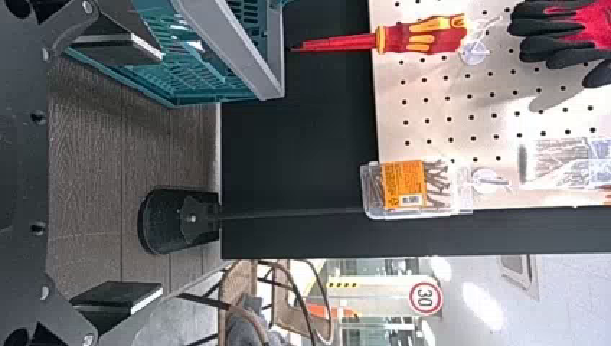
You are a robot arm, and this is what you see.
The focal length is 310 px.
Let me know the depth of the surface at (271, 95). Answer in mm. 370mm
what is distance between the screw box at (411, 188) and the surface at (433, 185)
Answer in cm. 2.3cm
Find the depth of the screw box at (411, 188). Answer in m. 0.337m
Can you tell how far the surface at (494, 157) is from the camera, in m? 0.419m
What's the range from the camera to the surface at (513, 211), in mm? 449mm
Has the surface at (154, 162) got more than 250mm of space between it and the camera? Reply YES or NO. YES
